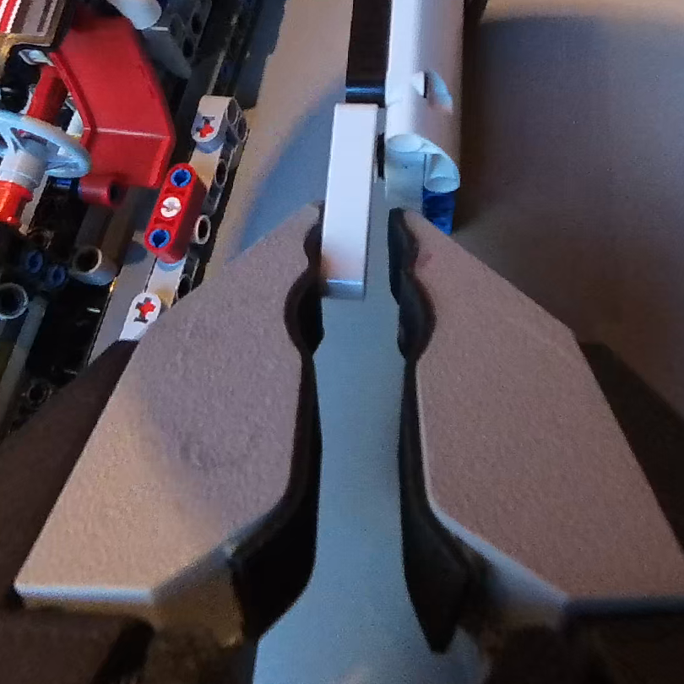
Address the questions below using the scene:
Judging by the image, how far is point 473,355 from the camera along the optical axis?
0.304 ft

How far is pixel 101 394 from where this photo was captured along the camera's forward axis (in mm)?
88

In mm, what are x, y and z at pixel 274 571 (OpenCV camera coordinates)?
(-7, 23, 74)

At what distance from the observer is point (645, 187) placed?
0.529 feet

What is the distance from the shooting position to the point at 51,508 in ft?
0.246

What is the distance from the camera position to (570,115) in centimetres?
17.0

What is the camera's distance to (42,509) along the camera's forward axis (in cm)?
7.5

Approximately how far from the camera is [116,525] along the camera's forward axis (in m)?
0.073

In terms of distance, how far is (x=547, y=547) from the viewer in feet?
0.230

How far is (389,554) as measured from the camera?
0.499 feet
